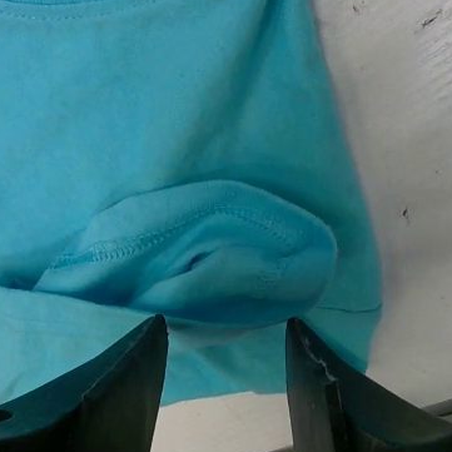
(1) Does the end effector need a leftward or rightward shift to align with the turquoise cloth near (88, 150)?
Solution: left
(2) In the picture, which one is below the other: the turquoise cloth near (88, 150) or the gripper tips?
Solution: the gripper tips
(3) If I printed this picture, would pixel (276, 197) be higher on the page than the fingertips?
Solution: yes
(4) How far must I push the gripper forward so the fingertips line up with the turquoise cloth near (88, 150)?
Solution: about 0.05 m
